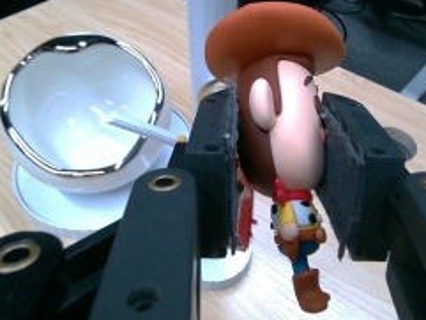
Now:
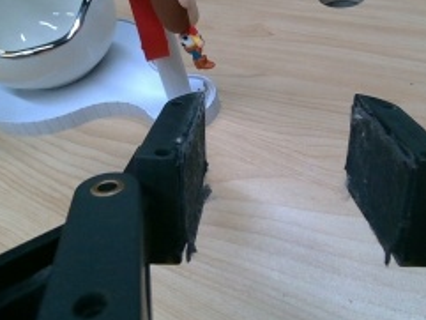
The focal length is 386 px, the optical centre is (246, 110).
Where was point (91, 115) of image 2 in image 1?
hidden
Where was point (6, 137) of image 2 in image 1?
[34, 228]
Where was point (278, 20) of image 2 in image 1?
hidden
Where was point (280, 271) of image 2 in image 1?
out of view
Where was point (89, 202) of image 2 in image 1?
on the gripper
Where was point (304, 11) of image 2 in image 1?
hidden
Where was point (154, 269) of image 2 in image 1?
out of view
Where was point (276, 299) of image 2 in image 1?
out of view
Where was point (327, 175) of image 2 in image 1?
out of view
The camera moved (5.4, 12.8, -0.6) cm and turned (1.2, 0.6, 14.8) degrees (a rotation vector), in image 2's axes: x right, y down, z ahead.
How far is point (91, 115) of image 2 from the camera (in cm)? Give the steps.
In image 1: hidden, so can't triangulate
Depth ≈ 32.4 cm
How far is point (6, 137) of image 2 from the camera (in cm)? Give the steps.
In image 1: (34, 228)
Lens distortion: small
Corrected for the turn = (34, 228) rotated by (-1.2, -0.6, -14.8) degrees = (66, 289)
Disparity in y = 289 - 137 = 152 px
Pixels from centre = 289 - 110 = 179 px
Depth = (focal length × move down - pixels from centre × move ahead) / disparity = (386 × 12.8 - 179 × (-0.6)) / 152 = (4940.8 - (-107.4)) / 152 = 5048.2 / 152 = 33.2 cm
